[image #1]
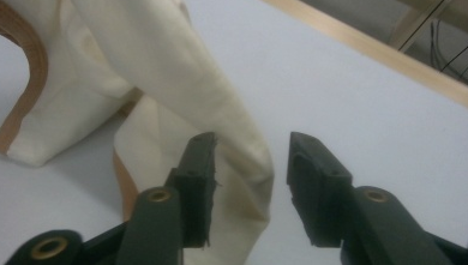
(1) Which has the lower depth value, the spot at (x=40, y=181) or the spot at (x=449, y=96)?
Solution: The spot at (x=40, y=181).
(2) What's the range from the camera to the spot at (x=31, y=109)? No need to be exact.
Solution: 17cm.
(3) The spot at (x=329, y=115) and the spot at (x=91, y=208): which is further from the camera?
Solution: The spot at (x=329, y=115).
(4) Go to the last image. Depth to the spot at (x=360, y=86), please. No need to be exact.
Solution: 31cm.
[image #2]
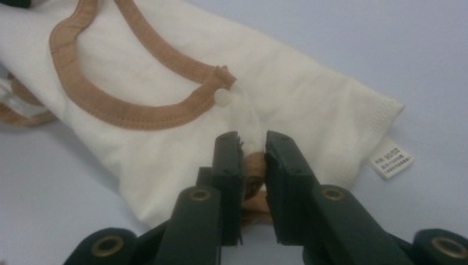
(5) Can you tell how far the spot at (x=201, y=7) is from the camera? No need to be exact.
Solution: 22cm.
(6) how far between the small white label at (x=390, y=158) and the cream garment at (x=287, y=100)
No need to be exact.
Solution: 6cm.
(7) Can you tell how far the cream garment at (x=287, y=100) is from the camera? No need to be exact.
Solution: 15cm.
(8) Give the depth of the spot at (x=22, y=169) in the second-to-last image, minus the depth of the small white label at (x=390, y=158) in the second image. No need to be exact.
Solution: 3cm.
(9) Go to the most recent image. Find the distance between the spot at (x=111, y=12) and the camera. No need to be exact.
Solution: 20cm.
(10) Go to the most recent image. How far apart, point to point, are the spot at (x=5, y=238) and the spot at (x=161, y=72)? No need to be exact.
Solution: 13cm.
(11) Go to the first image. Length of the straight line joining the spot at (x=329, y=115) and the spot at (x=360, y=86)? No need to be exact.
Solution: 7cm.
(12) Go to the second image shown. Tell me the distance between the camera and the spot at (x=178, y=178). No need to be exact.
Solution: 12cm.
